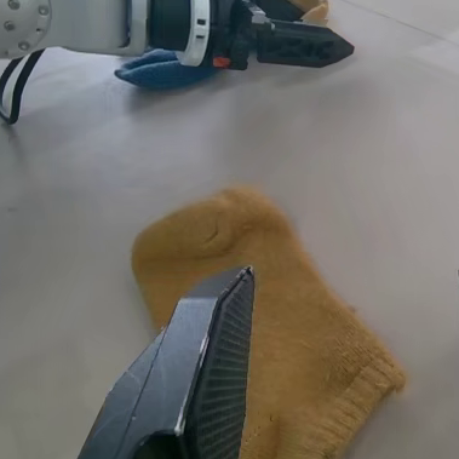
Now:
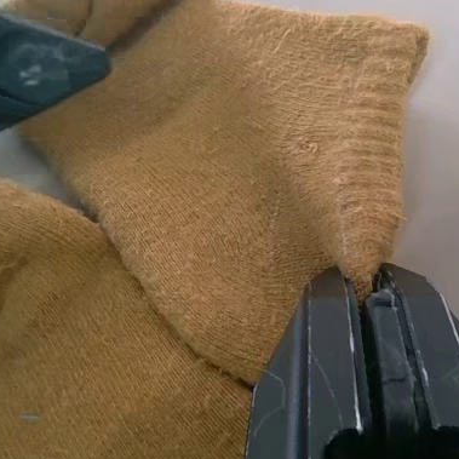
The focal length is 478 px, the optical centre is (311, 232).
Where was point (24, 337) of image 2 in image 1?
[236, 258]
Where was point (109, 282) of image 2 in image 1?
[280, 246]
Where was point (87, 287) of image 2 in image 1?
[269, 245]
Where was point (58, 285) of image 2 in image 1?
[257, 240]
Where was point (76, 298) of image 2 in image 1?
[263, 249]
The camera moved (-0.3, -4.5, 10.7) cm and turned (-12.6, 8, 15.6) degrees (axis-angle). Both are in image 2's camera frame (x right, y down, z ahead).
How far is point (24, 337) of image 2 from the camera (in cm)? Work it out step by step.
Same point in image 1: (236, 258)
Lens distortion: small
Corrected for the turn = (236, 258) rotated by (12.6, -8, -15.6) degrees = (161, 182)
Parallax in y = 182 - 337 = -155 px
Pixels from centre = 182 - 232 = -50 px
Depth = (focal length * move down - pixels from centre * move ahead) / parallax = (478 * (-4.5) - (-50) * 10.7) / (-155) = (-2151 - (-535)) / (-155) = -1616 / (-155) = 10.4 cm
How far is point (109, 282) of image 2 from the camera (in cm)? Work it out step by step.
Same point in image 1: (280, 246)
Lens distortion: small
Corrected for the turn = (280, 246) rotated by (12.6, -8, -15.6) degrees = (202, 158)
Parallax in y = 158 - 282 = -124 px
Pixels from centre = 158 - 232 = -74 px
Depth = (focal length * move down - pixels from centre * move ahead) / parallax = (478 * (-4.5) - (-74) * 10.7) / (-124) = (-2151 - (-791.8)) / (-124) = -1359.2 / (-124) = 11.0 cm
